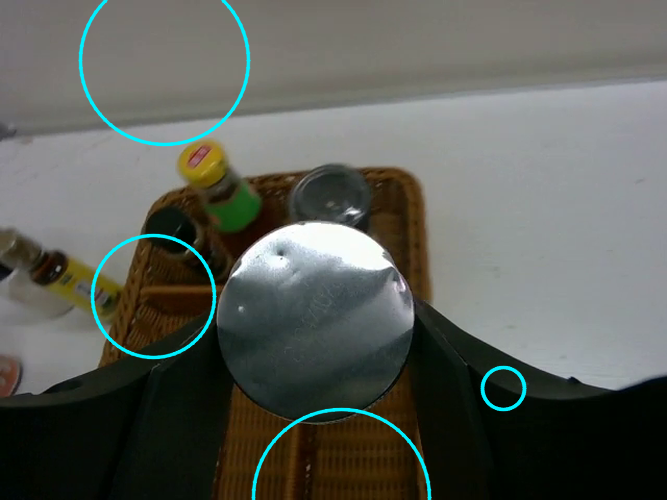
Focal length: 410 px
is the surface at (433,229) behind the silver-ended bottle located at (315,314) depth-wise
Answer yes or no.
Yes
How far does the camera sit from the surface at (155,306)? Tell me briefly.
Maybe 16.4in.
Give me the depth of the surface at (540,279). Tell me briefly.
Estimated at 15.1in.
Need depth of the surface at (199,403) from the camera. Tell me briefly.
Estimated at 4.1in.
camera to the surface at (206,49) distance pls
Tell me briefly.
20.7in from the camera.
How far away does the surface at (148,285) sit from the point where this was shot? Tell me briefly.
About 16.3in from the camera.
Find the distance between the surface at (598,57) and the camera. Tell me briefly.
About 18.7in from the camera.
